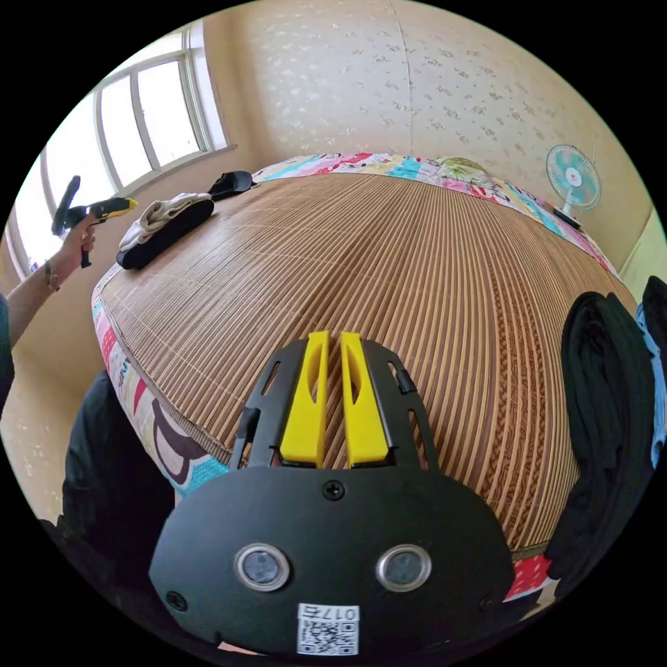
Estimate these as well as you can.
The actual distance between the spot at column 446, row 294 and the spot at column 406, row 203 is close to 0.343 m.
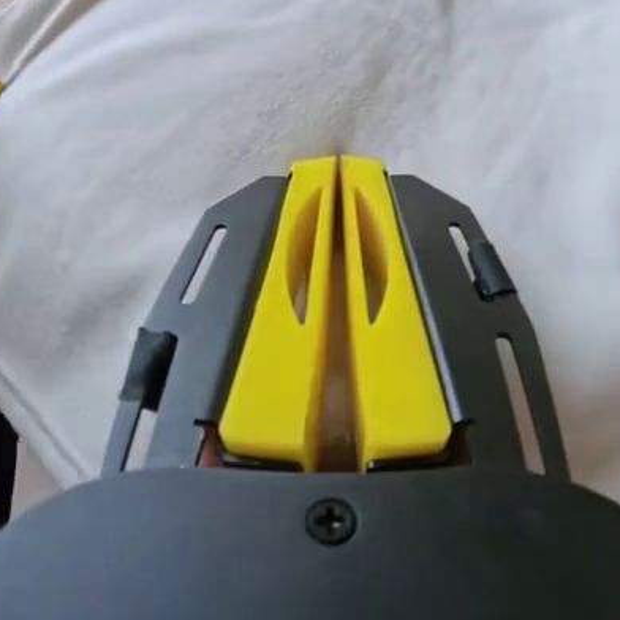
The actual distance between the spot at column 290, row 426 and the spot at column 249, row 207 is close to 0.052 m.
